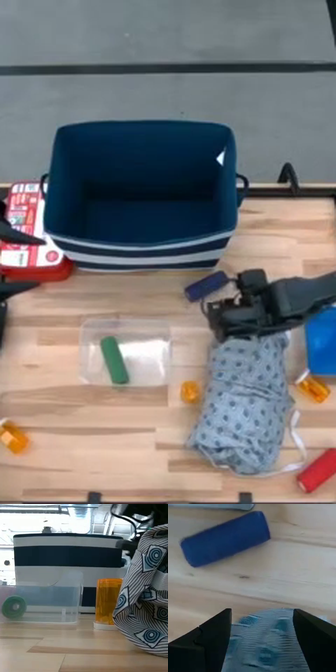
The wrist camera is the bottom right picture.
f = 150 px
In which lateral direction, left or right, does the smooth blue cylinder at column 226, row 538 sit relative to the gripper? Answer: left
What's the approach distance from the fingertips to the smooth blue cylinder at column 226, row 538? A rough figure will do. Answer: approximately 9 centimetres
